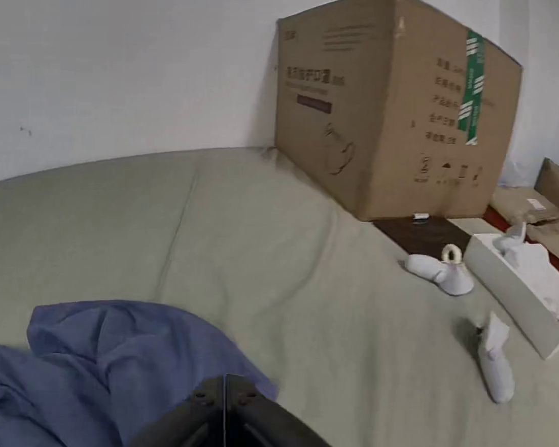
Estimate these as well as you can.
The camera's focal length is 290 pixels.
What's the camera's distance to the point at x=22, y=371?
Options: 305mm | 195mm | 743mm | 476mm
195mm

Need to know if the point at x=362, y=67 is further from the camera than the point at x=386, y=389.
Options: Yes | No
Yes

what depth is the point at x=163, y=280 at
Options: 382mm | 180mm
382mm

